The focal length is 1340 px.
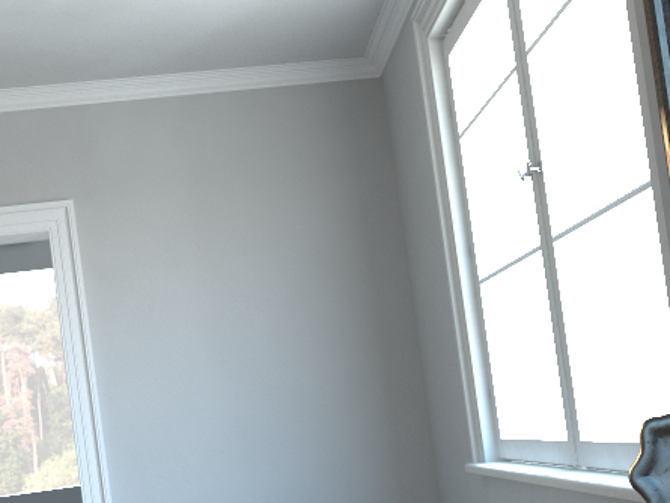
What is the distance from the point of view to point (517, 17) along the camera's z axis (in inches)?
158

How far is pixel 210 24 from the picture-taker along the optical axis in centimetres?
580

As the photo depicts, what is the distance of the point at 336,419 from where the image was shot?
253 inches

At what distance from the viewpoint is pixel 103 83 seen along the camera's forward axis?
6.48 m

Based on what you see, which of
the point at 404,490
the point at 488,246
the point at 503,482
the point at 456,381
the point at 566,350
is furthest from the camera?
the point at 404,490

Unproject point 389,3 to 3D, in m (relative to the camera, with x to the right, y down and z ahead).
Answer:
(0.23, -1.04, 5.74)

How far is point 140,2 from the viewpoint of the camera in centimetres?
541

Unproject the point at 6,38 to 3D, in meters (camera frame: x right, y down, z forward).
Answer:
(-1.33, -0.86, 5.68)

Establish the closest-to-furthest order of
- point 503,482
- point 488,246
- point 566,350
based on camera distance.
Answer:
point 566,350
point 503,482
point 488,246

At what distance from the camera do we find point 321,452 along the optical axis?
6.40 metres

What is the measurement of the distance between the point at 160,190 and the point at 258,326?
0.79 metres

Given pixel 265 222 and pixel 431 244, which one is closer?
pixel 431 244

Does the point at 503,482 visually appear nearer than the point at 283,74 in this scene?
Yes

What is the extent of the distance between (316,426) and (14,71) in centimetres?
212

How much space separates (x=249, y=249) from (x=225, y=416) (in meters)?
0.81

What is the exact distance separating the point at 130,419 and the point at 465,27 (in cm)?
265

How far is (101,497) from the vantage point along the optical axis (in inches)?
247

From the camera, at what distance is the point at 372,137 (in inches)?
261

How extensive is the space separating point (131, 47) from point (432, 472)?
2.41 metres

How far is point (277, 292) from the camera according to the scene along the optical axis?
21.3 ft

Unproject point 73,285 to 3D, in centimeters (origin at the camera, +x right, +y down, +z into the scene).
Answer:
(-122, 16, 639)

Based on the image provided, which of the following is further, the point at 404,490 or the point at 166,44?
the point at 404,490

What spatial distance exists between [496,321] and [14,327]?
27.4 feet
